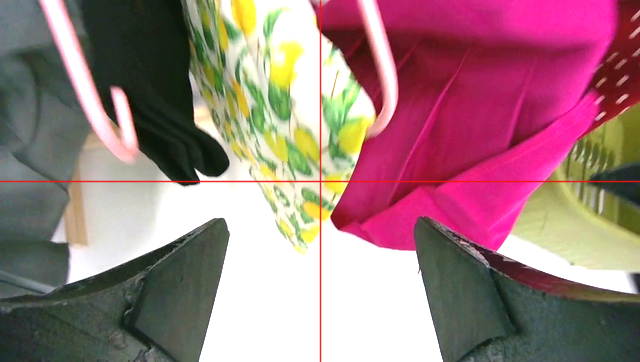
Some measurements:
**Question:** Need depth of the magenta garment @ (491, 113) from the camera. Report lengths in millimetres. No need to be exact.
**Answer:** 206

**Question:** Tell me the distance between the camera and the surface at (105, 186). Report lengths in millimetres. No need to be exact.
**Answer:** 422

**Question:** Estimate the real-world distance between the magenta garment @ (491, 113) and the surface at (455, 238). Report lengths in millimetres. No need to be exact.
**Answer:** 129

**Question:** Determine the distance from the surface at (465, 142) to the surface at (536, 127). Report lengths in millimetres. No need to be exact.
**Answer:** 51

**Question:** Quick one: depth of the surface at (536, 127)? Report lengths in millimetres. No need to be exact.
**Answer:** 183

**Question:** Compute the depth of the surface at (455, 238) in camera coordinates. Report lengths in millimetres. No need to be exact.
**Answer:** 111

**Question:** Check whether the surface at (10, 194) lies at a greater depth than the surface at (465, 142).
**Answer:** Yes

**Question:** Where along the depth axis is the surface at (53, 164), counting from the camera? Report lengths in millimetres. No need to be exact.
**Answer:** 342

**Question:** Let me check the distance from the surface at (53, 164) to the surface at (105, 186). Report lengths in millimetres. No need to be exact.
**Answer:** 83

